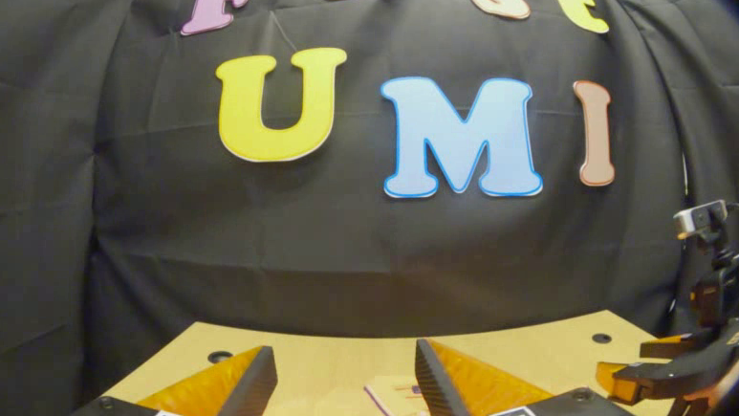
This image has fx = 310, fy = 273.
Operator: Tell me how far it is between the collar located at (x=397, y=398) and the spot at (x=358, y=382). (in cm) Number only.
Robot: 9
Operator: How much distance separates the camera from the spot at (x=502, y=164) (cm)? Number only.
Robot: 69
Operator: Please report the distance between the lens and the collar located at (x=397, y=398). (in cm) Number only.
Robot: 43
Operator: In this picture, how far from the camera is the spot at (x=130, y=230) (cm)? Number only.
Robot: 71
Operator: distance the spot at (x=251, y=101) and the spot at (x=143, y=330)
(in cm) Number only.
Robot: 88
